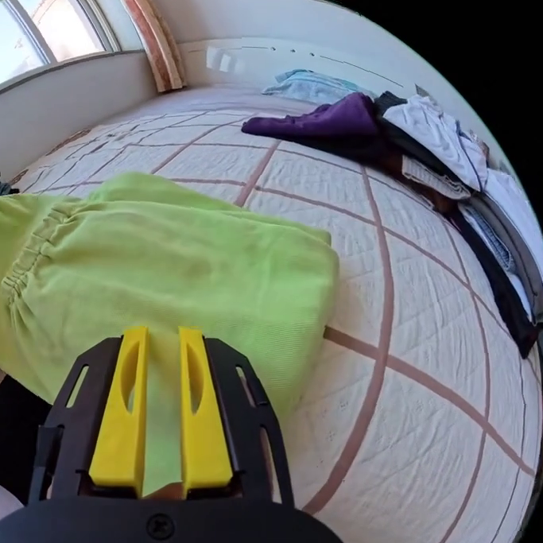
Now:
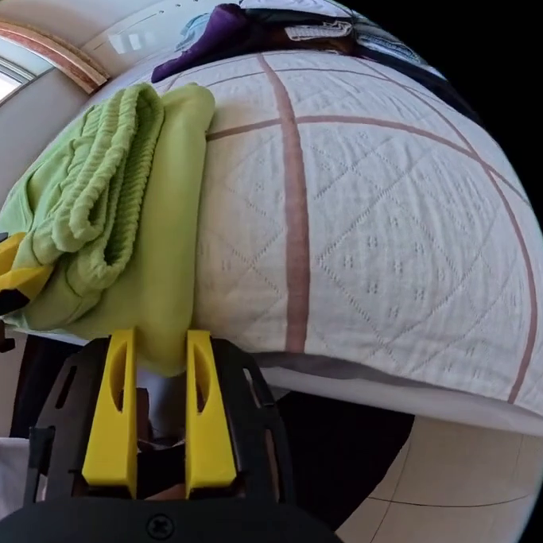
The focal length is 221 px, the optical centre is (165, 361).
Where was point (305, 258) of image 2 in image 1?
[324, 500]
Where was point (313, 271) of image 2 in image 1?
[323, 508]
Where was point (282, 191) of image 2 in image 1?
[341, 448]
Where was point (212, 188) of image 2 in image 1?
[297, 407]
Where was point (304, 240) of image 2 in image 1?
[331, 491]
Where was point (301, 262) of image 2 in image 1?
[320, 501]
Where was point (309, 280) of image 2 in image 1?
[318, 510]
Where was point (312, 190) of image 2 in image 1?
[358, 455]
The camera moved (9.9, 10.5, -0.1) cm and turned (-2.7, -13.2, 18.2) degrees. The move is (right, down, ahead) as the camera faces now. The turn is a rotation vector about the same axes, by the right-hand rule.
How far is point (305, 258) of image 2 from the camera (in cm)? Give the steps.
Same point in image 1: (324, 500)
Lens distortion: too large to triangulate
Estimated depth ≈ 9.2 cm
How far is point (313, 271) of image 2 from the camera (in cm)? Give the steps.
Same point in image 1: (323, 508)
Lens distortion: too large to triangulate
Estimated depth ≈ 9.2 cm
